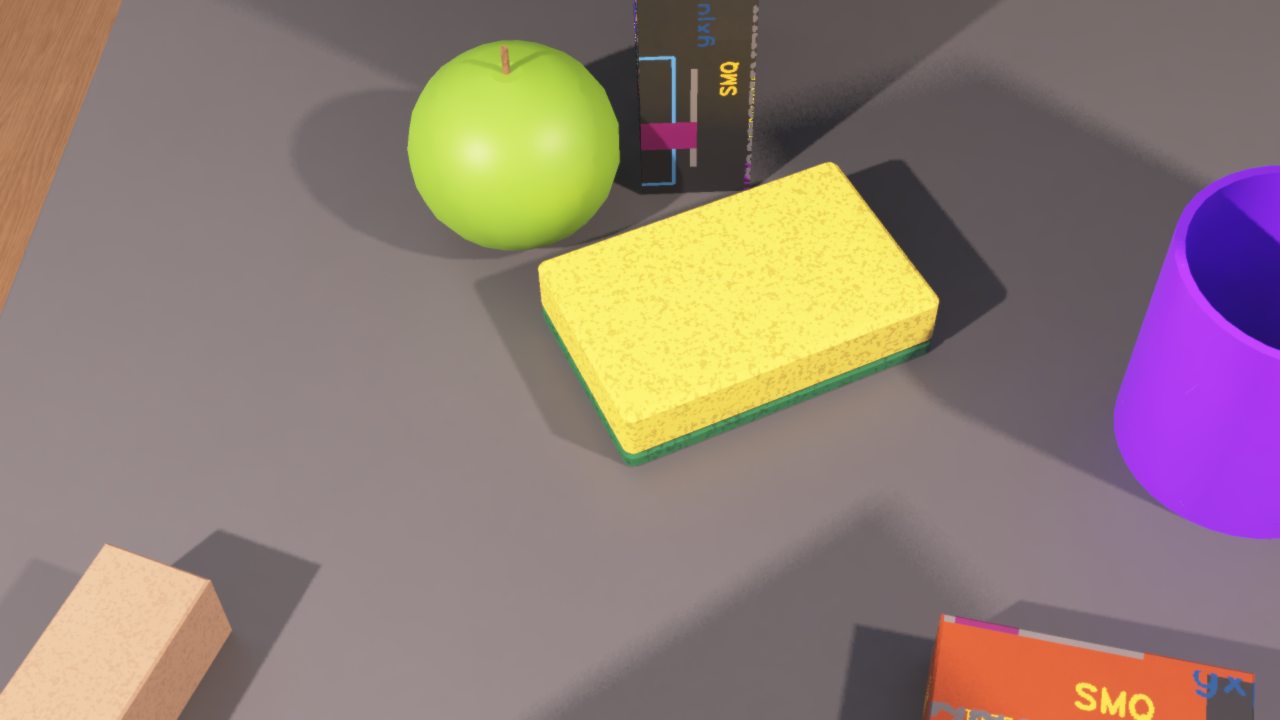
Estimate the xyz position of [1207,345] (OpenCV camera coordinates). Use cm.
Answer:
(15.5, -0.4, 45.1)

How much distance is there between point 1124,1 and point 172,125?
1.217ft

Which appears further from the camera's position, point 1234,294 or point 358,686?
point 1234,294

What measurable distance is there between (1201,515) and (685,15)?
0.222 m

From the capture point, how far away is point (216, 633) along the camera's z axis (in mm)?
473

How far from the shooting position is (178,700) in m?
0.462

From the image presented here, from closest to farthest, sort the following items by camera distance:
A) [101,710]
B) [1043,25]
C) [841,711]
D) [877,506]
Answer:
[101,710]
[841,711]
[877,506]
[1043,25]

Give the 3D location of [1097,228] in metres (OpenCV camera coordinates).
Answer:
(0.160, -0.046, 0.575)

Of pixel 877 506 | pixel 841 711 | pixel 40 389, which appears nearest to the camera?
pixel 841 711

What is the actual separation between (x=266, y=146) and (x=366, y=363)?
0.371 ft

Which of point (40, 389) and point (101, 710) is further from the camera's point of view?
point (40, 389)

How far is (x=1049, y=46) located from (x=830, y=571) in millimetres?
254

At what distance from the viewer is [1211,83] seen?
24.42 inches

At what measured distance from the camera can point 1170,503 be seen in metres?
0.501

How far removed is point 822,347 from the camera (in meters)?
0.513

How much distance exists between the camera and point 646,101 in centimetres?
55.4

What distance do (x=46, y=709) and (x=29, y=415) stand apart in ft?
0.425

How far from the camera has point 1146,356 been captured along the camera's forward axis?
0.486 meters

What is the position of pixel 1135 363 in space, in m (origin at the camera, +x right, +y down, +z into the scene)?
(0.150, 0.001, 0.499)

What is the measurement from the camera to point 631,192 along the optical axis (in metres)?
0.590

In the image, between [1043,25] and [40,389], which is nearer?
[40,389]

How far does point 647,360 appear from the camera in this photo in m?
0.509

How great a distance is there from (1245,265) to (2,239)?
4.270 feet
